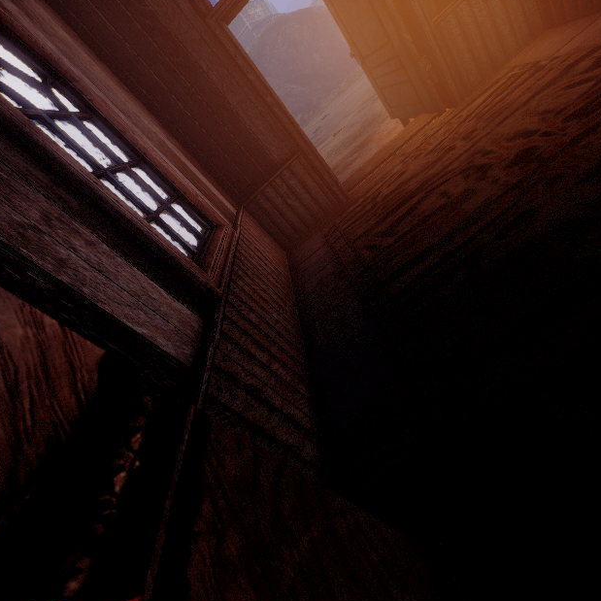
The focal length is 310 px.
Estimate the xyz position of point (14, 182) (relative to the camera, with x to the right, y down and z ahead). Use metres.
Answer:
(-1.07, -0.44, 1.16)

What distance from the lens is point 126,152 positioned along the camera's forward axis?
7.38 feet

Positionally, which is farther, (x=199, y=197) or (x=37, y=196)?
(x=199, y=197)

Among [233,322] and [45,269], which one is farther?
[233,322]

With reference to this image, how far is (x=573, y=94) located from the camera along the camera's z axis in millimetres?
2230

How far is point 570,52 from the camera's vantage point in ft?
8.94

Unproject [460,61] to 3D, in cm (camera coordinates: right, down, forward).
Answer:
(176, -262, 344)

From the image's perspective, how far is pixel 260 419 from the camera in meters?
1.37

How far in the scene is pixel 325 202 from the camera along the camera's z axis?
4.02m

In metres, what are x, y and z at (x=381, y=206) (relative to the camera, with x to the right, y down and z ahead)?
(0.82, -0.96, 3.18)

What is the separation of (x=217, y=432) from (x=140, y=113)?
357cm

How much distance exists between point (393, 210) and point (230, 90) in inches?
86.7

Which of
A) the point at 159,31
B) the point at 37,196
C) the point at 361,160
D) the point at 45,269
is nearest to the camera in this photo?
the point at 45,269

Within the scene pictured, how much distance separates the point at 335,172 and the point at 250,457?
9609 mm

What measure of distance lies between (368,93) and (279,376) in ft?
54.0

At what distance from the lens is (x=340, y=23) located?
14.6 ft

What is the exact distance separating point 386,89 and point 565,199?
12.8 ft

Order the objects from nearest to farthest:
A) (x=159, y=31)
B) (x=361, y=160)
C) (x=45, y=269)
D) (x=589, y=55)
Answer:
(x=45, y=269), (x=589, y=55), (x=159, y=31), (x=361, y=160)

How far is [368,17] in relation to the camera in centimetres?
369

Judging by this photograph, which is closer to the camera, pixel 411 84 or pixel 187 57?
pixel 187 57

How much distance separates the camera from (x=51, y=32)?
2.51 m

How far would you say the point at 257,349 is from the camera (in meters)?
1.79

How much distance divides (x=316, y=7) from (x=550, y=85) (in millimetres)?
39955
